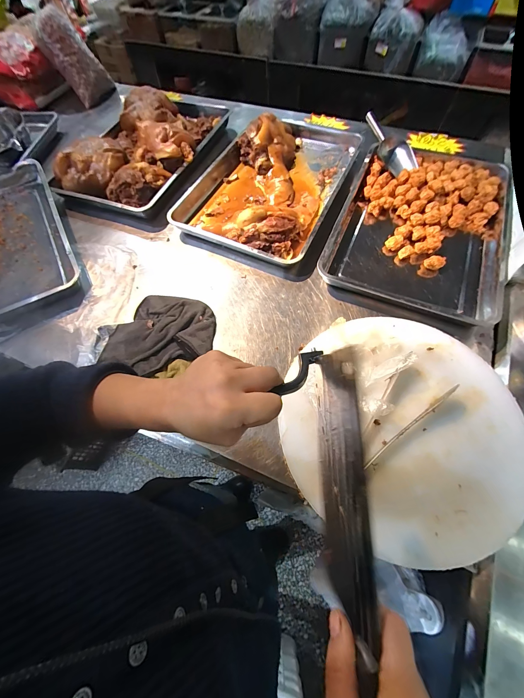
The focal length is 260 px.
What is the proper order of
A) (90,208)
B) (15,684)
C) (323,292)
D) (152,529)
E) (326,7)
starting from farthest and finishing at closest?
1. (326,7)
2. (90,208)
3. (323,292)
4. (152,529)
5. (15,684)

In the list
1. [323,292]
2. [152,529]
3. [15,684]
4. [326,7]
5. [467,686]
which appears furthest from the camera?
[326,7]

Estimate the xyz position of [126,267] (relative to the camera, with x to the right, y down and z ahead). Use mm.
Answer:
(-361, -216, 692)

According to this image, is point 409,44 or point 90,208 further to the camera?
point 409,44

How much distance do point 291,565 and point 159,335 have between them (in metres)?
1.098

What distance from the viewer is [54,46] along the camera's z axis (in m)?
0.996

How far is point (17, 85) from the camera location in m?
1.040

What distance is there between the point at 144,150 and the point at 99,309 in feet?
1.754

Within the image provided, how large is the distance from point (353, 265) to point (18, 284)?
0.880 metres

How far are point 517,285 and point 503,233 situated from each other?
154mm

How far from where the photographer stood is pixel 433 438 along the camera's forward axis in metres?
0.456

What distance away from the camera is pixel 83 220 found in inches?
31.67

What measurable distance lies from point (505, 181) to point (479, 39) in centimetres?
160.5

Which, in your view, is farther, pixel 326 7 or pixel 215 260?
pixel 326 7

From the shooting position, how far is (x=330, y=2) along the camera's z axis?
1541mm

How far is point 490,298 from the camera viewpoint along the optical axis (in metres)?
0.584

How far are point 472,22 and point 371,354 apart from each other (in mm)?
2339

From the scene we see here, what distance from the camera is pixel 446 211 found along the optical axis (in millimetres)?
717

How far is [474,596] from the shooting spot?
0.388 meters

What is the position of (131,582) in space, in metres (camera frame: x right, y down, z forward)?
(-0.095, 0.169, 0.183)

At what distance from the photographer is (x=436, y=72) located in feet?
5.330

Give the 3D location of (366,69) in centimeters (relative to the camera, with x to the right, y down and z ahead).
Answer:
(70.1, -188.4, 179.4)

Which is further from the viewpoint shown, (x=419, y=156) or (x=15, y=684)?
(x=419, y=156)
